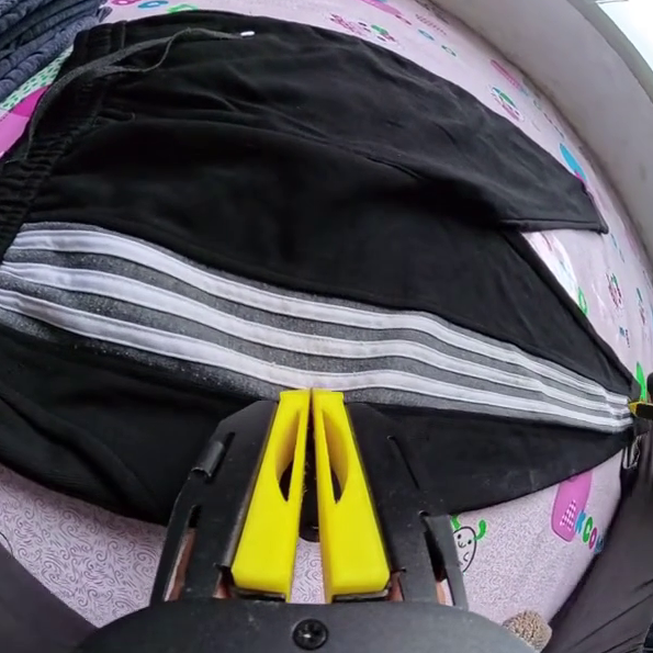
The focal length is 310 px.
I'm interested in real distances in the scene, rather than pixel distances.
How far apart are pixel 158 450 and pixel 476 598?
351mm

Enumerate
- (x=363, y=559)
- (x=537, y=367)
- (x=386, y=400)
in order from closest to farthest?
(x=363, y=559)
(x=386, y=400)
(x=537, y=367)

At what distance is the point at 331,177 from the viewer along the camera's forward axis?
25.0cm

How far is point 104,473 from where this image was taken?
0.407 feet

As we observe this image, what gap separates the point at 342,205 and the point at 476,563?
364 mm

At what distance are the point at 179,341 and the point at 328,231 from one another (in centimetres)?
14.2

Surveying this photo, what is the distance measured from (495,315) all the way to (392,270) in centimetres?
14.1

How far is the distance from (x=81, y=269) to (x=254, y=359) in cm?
12.2

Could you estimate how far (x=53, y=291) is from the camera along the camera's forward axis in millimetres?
139

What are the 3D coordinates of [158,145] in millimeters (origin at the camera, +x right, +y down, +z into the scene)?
(-116, -140, 191)

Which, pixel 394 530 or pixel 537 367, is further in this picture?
pixel 537 367

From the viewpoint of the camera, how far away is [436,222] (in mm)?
309

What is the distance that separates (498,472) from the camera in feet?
0.86

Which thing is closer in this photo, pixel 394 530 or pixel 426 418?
pixel 394 530

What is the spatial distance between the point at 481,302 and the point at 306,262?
194mm

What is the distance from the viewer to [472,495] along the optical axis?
0.789 ft

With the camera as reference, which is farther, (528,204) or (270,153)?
(528,204)

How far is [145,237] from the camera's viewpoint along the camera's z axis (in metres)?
0.18

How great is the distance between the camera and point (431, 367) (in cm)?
25.4

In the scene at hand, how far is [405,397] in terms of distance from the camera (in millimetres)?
235

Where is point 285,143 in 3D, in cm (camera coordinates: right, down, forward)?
(-3.0, -15.3, 23.7)

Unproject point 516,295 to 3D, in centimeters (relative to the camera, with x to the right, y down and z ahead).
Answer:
(23.2, -4.8, 34.8)

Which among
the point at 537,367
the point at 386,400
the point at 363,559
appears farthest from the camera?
the point at 537,367
